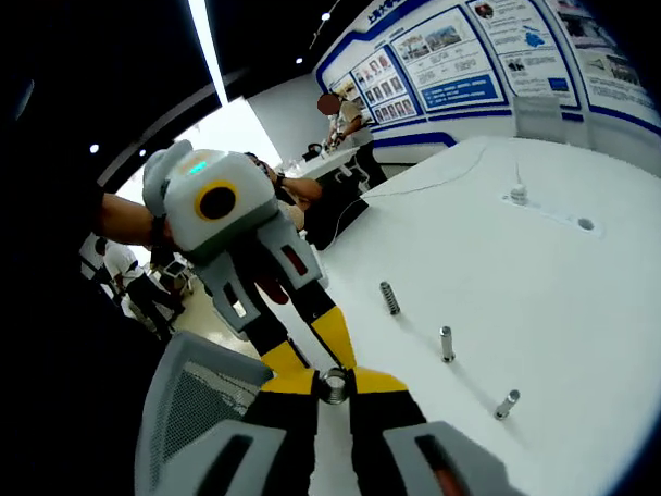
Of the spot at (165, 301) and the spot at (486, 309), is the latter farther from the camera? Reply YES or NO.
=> NO.
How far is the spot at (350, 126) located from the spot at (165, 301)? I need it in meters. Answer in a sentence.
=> It comes to 3.21 m.
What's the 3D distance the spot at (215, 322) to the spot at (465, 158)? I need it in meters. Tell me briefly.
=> Close to 2.57 m.
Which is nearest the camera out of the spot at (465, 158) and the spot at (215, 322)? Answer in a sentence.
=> The nearer one is the spot at (465, 158).
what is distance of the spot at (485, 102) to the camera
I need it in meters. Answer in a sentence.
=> I'd say 1.49 m.
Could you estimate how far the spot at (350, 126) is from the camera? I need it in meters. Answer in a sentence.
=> The depth is 2.15 m.
